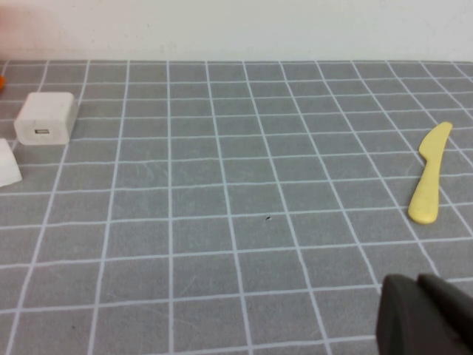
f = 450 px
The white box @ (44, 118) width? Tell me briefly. Best guess: 5.5cm.
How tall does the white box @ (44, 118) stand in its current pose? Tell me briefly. I'd say 2.7cm.
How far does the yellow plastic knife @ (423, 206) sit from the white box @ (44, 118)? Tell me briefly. Roughly 35.7cm.
